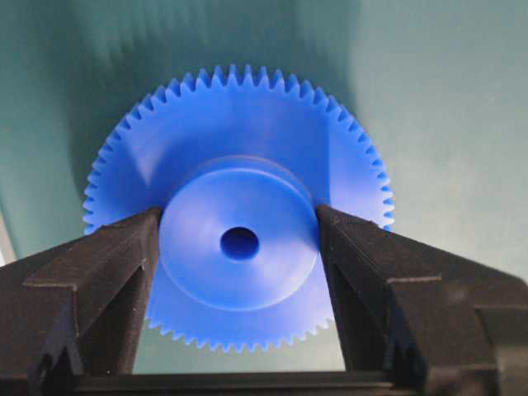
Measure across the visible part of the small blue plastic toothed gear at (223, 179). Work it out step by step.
True size ≈ 9.6 cm
Edge pixels: (160, 87), (324, 326)
Size in the image = √((324 - 160)² + (326 - 87)²) = 290 px
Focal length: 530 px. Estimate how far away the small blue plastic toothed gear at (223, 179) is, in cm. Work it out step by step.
Depth = focal length · true size / size in the image = 530 · 9.6 / 290 = 17.5 cm
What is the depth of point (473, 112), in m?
0.177
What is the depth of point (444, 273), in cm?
10.1
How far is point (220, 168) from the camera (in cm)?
15.3
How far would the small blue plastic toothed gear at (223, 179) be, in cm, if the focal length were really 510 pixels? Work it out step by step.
Depth = focal length · true size / size in the image = 510 · 9.6 / 290 = 16.9 cm
